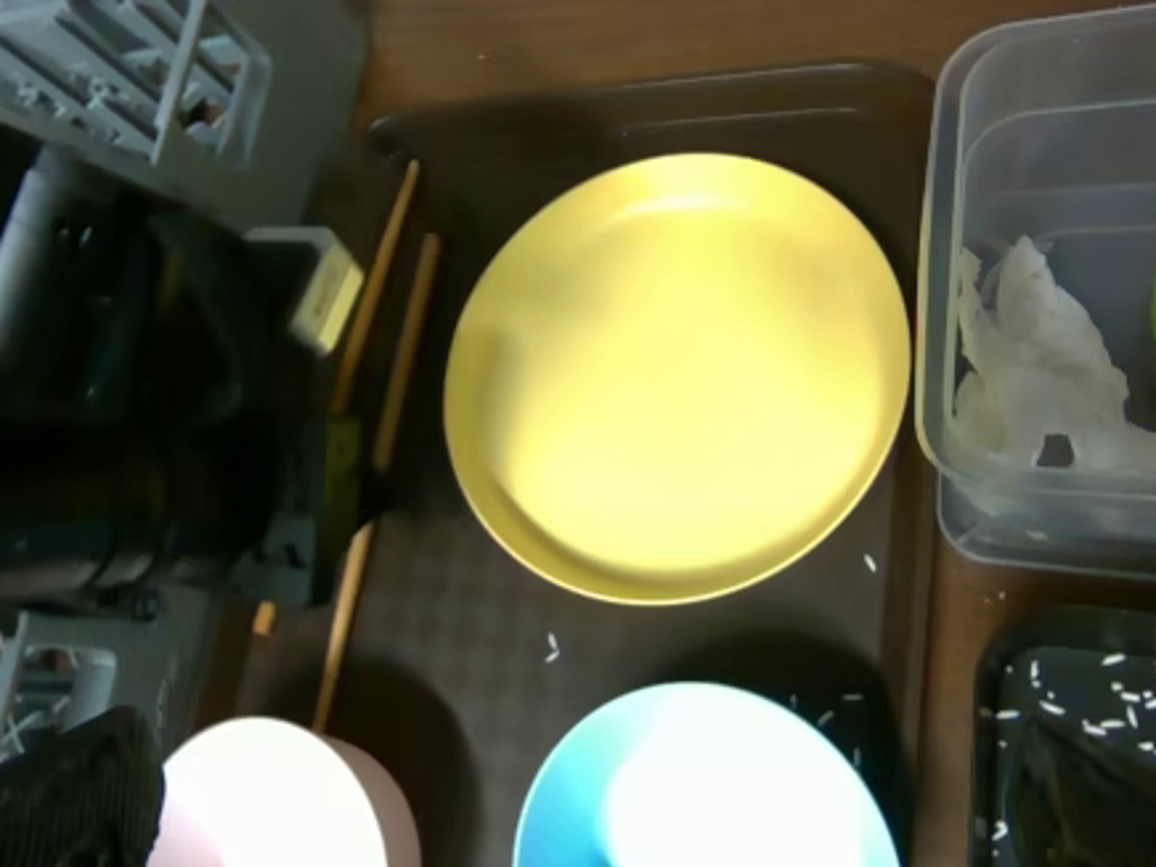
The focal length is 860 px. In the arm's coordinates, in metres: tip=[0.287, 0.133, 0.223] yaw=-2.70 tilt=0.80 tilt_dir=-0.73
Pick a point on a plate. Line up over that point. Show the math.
Plate: at (677, 372)
Going straight down, the gripper lands at: (810, 751)
Error right in the picture: about -0.045 m
Error up in the picture: about 0.146 m
Picture right, in the arm's axes = (cos(yaw), sin(yaw)) = (cos(-2.70), sin(-2.70)) = (-0.904, -0.427)
Picture up, in the arm's axes = (-sin(yaw), cos(yaw)) = (0.427, -0.904)
Move = error right * picture right + error up * picture up = -0.045 * (-0.904, -0.427) + 0.146 * (0.427, -0.904) = (0.103, -0.113) m
New position = tip + move = (0.287, 0.133) + (0.103, -0.113) = (0.390, 0.020) m
Distance to move = sqrt(0.103^2 + (-0.113)^2) = 0.153 m
Lined up already (within 0.02 m)? 0.153 >= 0.02, so no
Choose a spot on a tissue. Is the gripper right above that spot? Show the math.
Tissue: at (1043, 388)
Going straight down, the gripper lands at: (810, 751)
Error right in the picture: about 0.083 m
Error up in the picture: about 0.115 m
Picture right, in the arm's axes = (cos(yaw), sin(yaw)) = (cos(-2.70), sin(-2.70)) = (-0.904, -0.427)
Picture up, in the arm's axes = (-sin(yaw), cos(yaw)) = (0.427, -0.904)
Move = error right * picture right + error up * picture up = 0.083 * (-0.904, -0.427) + 0.115 * (0.427, -0.904) = (-0.026, -0.139) m
New position = tip + move = (0.287, 0.133) + (-0.026, -0.139) = (0.261, -0.006) m
Distance to move = sqrt((-0.026)^2 + (-0.139)^2) = 0.141 m
Lined up (within 0.02 m)? 0.141 >= 0.02, so no
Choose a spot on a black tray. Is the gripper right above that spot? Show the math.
Black tray: at (460, 706)
Going straight down, the gripper lands at: (810, 751)
Error right in the picture: about -0.139 m
Error up in the picture: about 0.015 m
Picture right, in the arm's axes = (cos(yaw), sin(yaw)) = (cos(-2.70), sin(-2.70)) = (-0.904, -0.427)
Picture up, in the arm's axes = (-sin(yaw), cos(yaw)) = (0.427, -0.904)
Move = error right * picture right + error up * picture up = -0.139 * (-0.904, -0.427) + 0.015 * (0.427, -0.904) = (0.132, 0.046) m
New position = tip + move = (0.287, 0.133) + (0.132, 0.046) = (0.419, 0.179) m
Distance to move = sqrt(0.132^2 + 0.046^2) = 0.140 m
Lined up (within 0.02 m)? 0.140 >= 0.02, so no
